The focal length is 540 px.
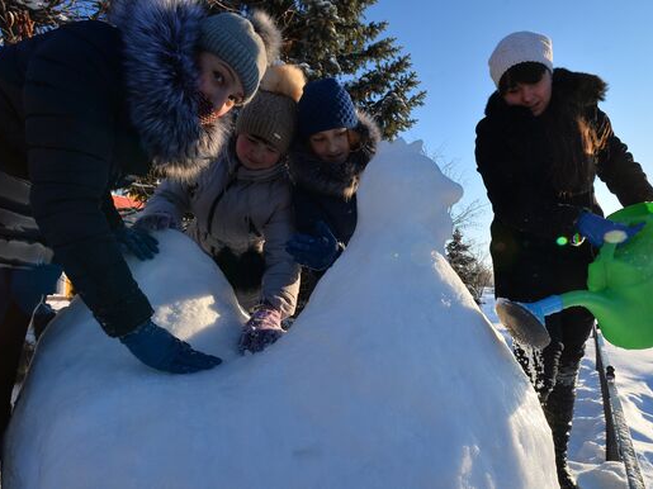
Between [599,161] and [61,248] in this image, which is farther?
[599,161]

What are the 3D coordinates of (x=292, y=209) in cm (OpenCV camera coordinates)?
(-15, -15, 239)

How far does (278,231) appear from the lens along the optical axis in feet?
7.55

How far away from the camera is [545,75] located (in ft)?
7.91

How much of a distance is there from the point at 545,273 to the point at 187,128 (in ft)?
6.02

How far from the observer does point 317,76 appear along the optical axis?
251 inches

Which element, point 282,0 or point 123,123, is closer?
point 123,123

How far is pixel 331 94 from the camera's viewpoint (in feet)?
7.60

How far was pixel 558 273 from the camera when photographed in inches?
101

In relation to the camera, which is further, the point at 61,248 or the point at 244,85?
the point at 244,85

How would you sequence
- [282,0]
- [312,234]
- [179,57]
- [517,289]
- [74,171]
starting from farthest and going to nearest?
[282,0] → [517,289] → [312,234] → [179,57] → [74,171]

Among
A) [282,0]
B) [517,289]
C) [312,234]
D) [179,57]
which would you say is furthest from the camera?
[282,0]

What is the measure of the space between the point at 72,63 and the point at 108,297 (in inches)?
23.2

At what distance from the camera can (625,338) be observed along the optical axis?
191 centimetres

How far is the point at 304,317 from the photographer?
4.29 ft

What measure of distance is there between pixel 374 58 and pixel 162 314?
759cm

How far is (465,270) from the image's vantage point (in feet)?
58.5

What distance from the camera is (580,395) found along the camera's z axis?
19.3 ft

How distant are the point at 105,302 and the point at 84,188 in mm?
279

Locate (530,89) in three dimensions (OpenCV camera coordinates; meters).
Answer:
(0.91, -0.69, 2.41)

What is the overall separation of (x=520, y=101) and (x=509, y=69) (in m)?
0.17

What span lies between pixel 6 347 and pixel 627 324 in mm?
2007

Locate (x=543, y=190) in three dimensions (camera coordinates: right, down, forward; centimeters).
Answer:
(100, -25, 249)
